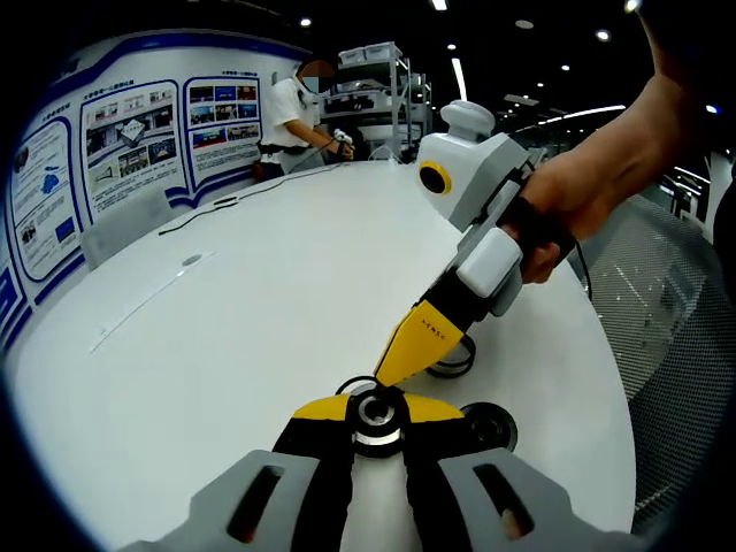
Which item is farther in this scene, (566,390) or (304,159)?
(304,159)

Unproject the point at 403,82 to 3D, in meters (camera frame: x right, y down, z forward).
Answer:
(0.347, -2.371, 2.144)

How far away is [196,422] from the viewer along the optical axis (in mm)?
117

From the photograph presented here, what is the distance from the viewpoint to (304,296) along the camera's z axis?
24.5 cm

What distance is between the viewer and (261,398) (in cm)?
14.3

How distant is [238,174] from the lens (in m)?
2.02

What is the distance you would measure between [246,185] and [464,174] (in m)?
2.64

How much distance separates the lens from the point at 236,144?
1.86 meters

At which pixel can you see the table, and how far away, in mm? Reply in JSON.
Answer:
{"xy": [299, 253], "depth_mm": 334}

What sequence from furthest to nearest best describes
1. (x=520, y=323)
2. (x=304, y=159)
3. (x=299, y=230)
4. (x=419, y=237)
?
1. (x=304, y=159)
2. (x=299, y=230)
3. (x=419, y=237)
4. (x=520, y=323)

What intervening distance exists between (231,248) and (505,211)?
408 mm

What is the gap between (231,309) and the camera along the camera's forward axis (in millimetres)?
228

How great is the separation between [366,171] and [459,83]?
477.0 centimetres

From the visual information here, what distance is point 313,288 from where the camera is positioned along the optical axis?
25.7 cm

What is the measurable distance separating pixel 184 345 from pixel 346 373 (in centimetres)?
16.7

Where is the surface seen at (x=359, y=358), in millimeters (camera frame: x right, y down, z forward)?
(-11, 56, 176)

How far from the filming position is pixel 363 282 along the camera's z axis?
26.3cm

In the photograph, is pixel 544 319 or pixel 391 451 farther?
pixel 544 319

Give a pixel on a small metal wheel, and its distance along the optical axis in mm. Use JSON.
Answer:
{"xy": [377, 414], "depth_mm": 121}
